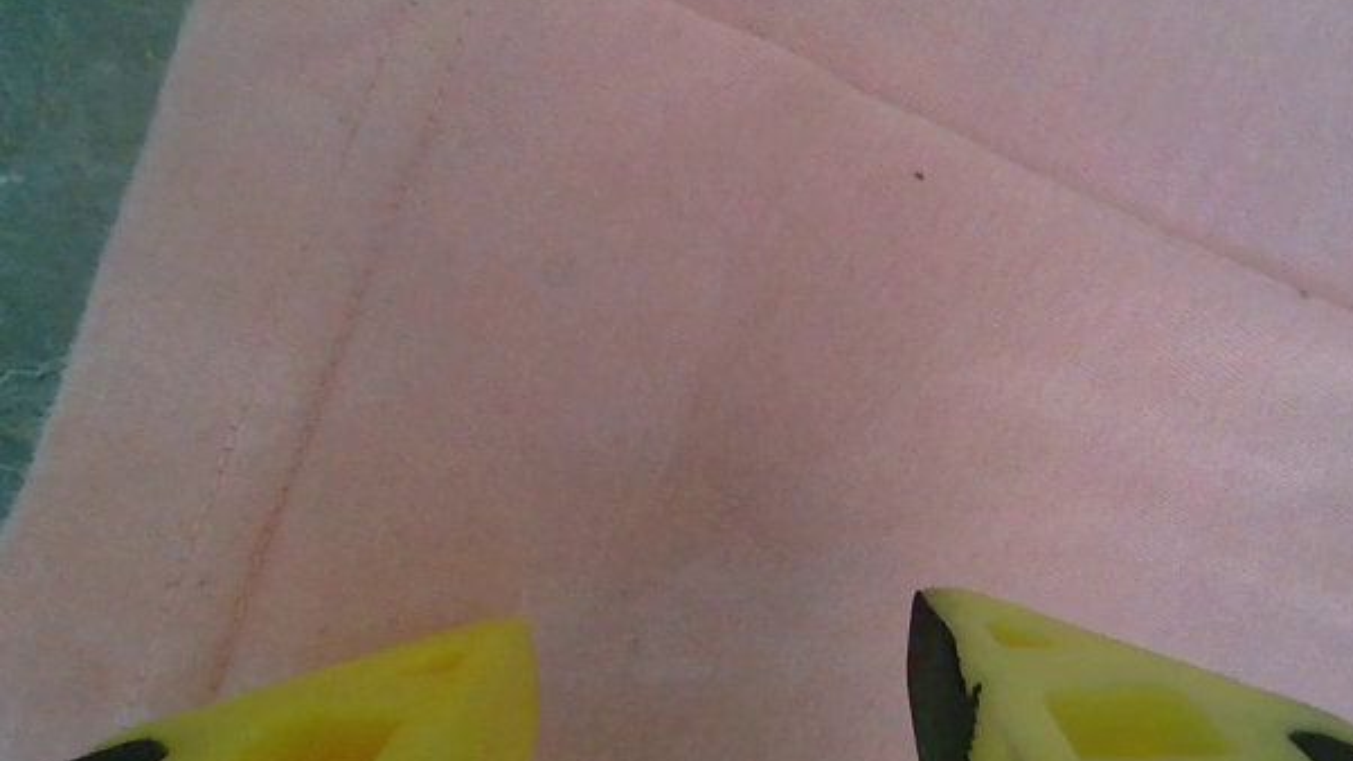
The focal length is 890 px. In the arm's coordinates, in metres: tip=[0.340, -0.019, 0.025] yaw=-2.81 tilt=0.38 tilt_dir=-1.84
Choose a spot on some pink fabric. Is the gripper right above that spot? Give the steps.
Pink fabric: at (527, 291)
Spot straight below the gripper: (694, 578)
Error right in the picture: about -0.018 m
Error up in the picture: about 0.036 m
Picture right, in the arm's axes = (cos(yaw), sin(yaw)) = (cos(-2.81), sin(-2.81)) = (-0.946, -0.326)
Picture up, in the arm's axes = (-sin(yaw), cos(yaw)) = (0.326, -0.946)
Move = error right * picture right + error up * picture up = -0.018 * (-0.946, -0.326) + 0.036 * (0.326, -0.946) = (0.029, -0.028) m
Target = tip + move = (0.340, -0.019) + (0.029, -0.028) = (0.369, -0.047) m
Distance to move = sqrt(0.029^2 + (-0.028)^2) = 0.040 m
Lined up (within 0.02 m)? 0.040 >= 0.02, so no
